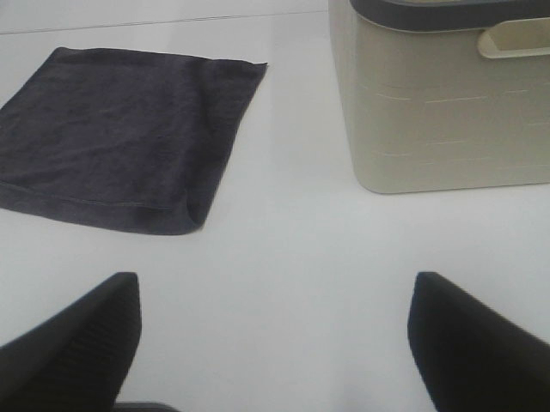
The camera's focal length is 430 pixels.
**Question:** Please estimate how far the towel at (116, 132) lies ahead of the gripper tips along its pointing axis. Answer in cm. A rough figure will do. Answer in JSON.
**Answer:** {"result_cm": 39}

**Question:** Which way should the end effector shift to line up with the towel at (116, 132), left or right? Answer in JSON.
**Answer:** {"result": "left"}

